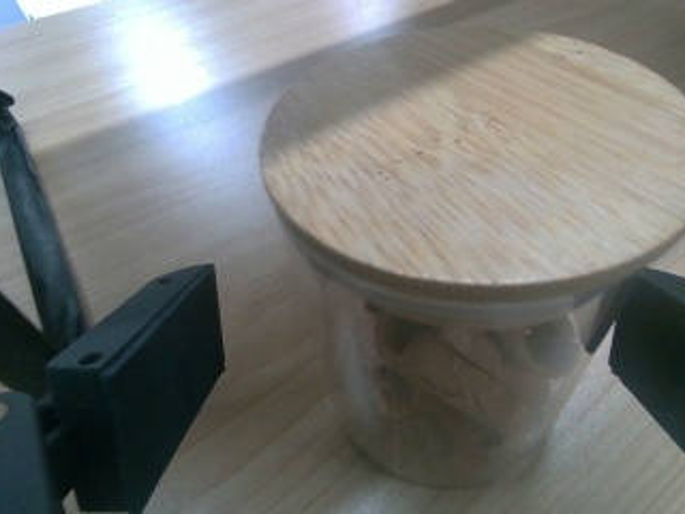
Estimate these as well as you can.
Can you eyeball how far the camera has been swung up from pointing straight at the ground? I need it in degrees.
Approx. 42°
